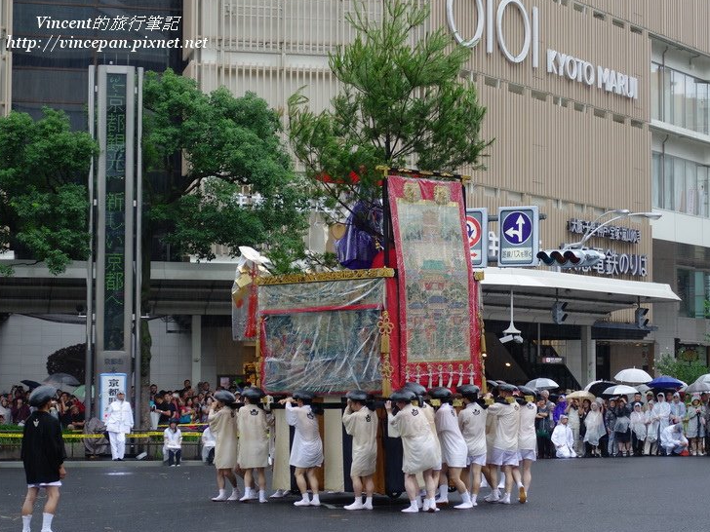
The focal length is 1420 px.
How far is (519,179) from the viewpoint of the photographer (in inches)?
1822

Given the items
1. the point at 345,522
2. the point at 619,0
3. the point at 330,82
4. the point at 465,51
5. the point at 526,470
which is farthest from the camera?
the point at 619,0

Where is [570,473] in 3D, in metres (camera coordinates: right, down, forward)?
(4.05, 3.91, 26.67)

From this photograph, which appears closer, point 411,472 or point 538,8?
point 411,472

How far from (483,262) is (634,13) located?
25.5 metres

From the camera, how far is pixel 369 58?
22410 millimetres

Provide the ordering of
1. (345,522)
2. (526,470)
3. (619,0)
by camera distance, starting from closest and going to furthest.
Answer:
(345,522) → (526,470) → (619,0)

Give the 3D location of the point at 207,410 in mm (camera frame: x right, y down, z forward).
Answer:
(-3390, 3323, 32495)

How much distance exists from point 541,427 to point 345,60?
44.3ft

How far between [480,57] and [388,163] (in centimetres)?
2436

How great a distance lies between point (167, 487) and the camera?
22.9 m

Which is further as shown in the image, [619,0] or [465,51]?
[619,0]

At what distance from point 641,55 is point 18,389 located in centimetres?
2816

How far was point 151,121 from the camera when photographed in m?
34.4

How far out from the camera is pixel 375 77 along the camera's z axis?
22207 millimetres

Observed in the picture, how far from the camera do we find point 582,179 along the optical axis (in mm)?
49364

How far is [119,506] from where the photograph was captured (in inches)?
755

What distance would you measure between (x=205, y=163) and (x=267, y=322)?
13430 mm

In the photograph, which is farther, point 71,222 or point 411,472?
point 71,222

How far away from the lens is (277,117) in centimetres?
3496

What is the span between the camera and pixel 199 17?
41369 mm

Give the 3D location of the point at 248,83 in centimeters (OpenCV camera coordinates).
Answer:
(-311, -532, 4115)

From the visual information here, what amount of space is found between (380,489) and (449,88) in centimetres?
707
